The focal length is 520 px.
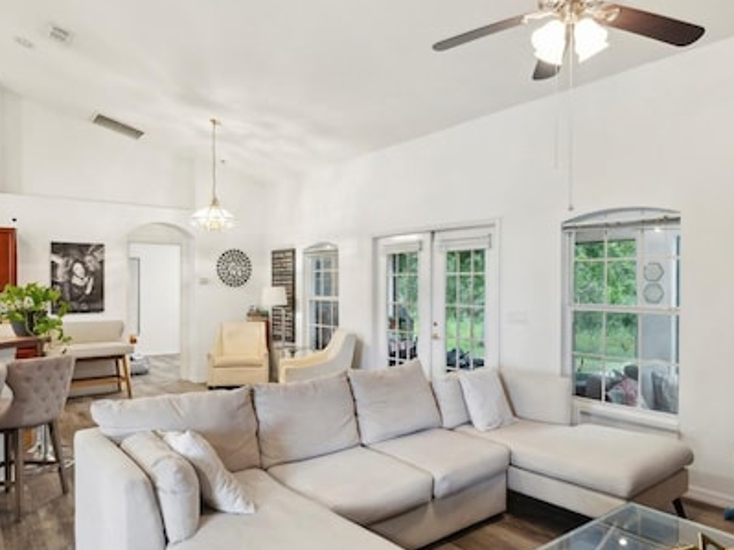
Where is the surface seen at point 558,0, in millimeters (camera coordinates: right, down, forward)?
(737, -1049, 2072)

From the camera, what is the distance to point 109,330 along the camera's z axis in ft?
23.1

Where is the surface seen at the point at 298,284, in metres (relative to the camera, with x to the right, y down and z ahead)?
(-0.99, 0.15, 7.63)

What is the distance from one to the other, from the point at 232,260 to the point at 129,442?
6194 millimetres

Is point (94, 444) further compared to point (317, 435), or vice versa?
point (317, 435)

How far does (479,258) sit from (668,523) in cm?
306

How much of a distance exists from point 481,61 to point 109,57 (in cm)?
358

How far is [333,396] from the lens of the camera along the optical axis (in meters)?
3.15

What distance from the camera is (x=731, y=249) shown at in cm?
337

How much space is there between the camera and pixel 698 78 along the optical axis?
11.6ft

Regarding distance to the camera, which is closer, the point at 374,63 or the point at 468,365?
the point at 374,63

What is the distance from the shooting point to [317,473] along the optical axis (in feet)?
8.80

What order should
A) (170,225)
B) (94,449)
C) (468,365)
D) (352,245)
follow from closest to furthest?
1. (94,449)
2. (468,365)
3. (352,245)
4. (170,225)

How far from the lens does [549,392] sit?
147 inches

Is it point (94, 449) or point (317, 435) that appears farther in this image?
point (317, 435)

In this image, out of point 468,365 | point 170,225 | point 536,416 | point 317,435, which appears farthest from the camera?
point 170,225

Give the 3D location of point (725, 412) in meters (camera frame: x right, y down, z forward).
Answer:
(2.35, 0.91, 3.37)

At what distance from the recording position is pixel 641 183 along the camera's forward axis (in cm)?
381

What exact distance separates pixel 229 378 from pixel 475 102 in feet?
15.0

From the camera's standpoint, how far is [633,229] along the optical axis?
12.9ft

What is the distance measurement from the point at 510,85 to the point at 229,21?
2.25 meters

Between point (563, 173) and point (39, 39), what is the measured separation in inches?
200

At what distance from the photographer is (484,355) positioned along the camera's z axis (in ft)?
16.2
